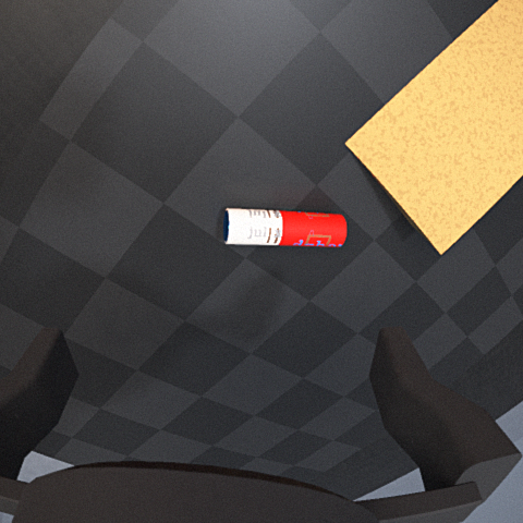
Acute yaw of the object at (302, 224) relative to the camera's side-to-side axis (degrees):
9
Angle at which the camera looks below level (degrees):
54
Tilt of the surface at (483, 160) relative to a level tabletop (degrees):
24
